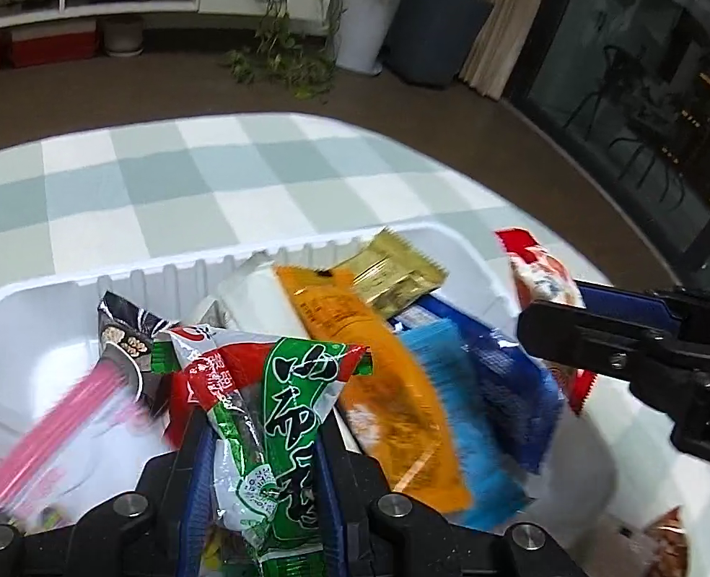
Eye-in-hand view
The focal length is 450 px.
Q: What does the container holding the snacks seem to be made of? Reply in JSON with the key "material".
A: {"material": "plastic"}
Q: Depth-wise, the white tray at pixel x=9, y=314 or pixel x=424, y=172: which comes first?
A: The white tray at pixel x=9, y=314
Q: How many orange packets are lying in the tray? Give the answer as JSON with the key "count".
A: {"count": 1}
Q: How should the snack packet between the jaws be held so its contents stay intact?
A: Gently, without squeezing hard
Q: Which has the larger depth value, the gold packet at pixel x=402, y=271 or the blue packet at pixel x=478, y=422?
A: The gold packet
